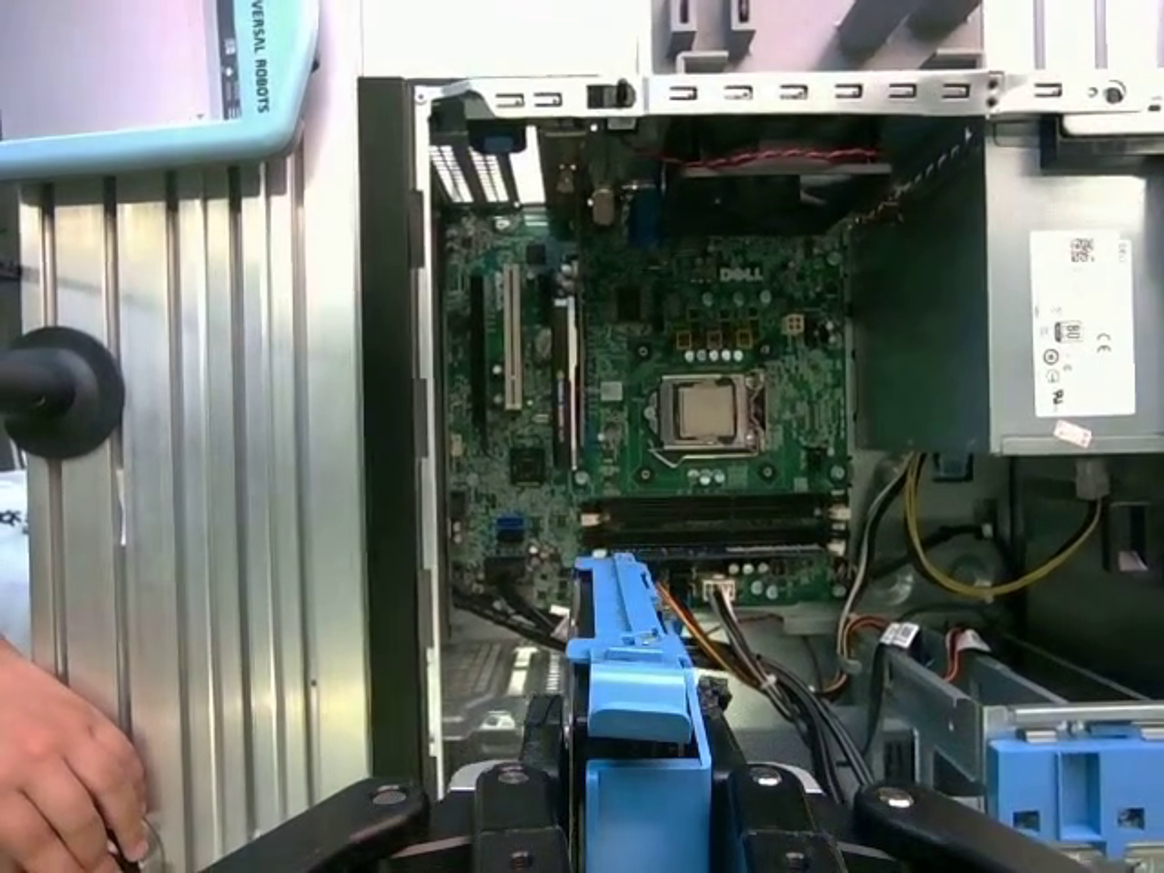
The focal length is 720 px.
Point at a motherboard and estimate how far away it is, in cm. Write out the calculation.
Position in the image: (644, 395)
Edges: (447, 405), (847, 409)
Span in pixels = √((847 − 447)² + (409 − 405)²) = 400 px
Real span ≈ 24.4 cm
Depth = focal length × real span / span in pixels = 720 × 24.4 / 400 = 43.9 cm
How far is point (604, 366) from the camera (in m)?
0.438
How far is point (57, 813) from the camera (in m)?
0.397
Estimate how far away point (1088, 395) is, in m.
0.298
